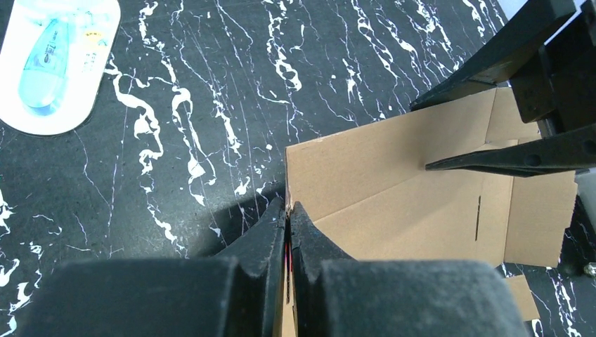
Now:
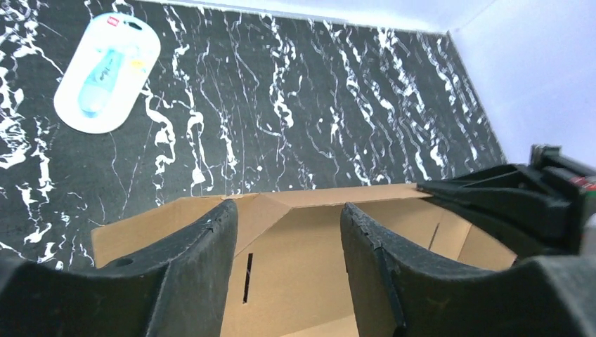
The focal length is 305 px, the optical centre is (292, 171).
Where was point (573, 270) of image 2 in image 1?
on the gripper
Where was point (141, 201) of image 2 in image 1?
[130, 212]
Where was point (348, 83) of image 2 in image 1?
[360, 26]
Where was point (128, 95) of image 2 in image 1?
[88, 78]
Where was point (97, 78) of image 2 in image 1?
[40, 60]
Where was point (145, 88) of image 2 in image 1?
[109, 65]
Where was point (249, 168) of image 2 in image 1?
[256, 148]
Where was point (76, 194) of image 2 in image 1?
[45, 216]
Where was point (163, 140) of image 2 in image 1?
[144, 130]
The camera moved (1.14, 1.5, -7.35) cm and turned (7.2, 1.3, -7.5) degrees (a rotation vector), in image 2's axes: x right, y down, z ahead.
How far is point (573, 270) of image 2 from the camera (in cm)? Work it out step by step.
Same point in image 1: it moves with the camera, so can't triangulate
Estimated depth ≈ 3.3 cm
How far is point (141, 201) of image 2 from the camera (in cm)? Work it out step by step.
Same point in image 1: (130, 212)
Lens distortion: small
With the camera's turn undone = (130, 212) rotated by (-7.2, -1.3, 7.5) degrees = (111, 230)
Parallax in x = 111 - 141 = -30 px
Pixels from centre = 111 - 292 = -181 px
Depth = (focal length · move right - pixels from centre · move ahead) / parallax = (305 · 1.14 - (-181) · (-7.35)) / (-30) = (347.7 - 1330.35) / (-30) = -982.65 / (-30) = 32.8 cm
